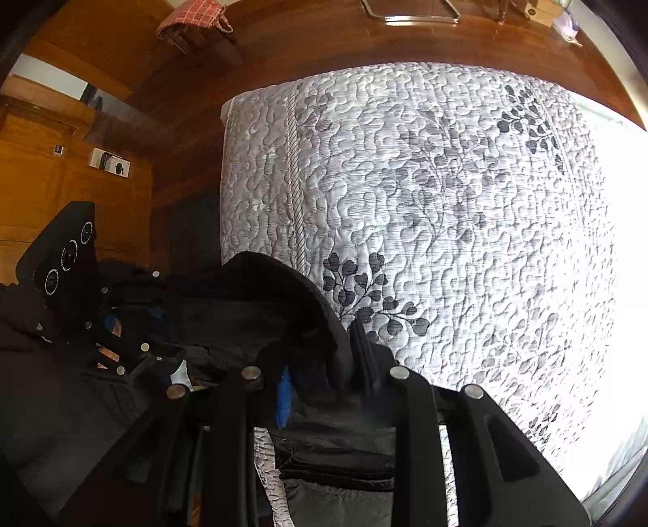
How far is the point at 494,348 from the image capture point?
0.918 ft

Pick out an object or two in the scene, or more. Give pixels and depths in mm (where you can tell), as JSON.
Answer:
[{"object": "wooden floor", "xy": [324, 41]}, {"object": "wooden cabinet", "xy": [48, 170]}, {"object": "bed cover", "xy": [445, 202], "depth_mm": 298}, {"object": "pants", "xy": [276, 307]}]

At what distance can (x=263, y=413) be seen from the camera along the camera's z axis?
0.062 metres

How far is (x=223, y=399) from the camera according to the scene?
0.061m

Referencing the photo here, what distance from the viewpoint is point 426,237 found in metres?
0.300

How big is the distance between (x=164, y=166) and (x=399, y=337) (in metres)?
1.376

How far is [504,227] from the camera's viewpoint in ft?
0.917

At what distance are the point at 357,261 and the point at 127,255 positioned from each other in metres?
1.122

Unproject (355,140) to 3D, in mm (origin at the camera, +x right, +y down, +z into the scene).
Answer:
(44, -177, 319)

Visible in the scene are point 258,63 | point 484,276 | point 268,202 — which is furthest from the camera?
point 258,63

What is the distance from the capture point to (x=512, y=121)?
269 mm

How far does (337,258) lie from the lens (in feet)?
1.070

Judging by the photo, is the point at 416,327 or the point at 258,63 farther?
the point at 258,63

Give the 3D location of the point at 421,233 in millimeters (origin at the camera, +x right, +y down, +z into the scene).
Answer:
(125, -41, 303)

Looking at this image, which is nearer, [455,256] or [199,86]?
[455,256]

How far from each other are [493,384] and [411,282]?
213mm

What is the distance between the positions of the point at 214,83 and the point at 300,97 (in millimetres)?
1181

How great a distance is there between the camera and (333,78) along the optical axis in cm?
33.4
